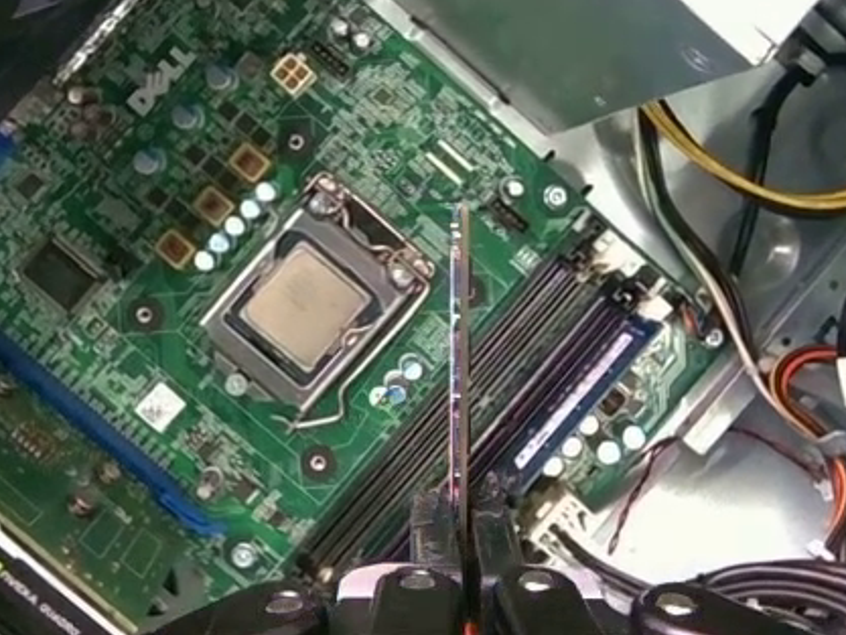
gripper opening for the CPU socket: 6.6 cm
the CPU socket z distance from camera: 26.0 cm
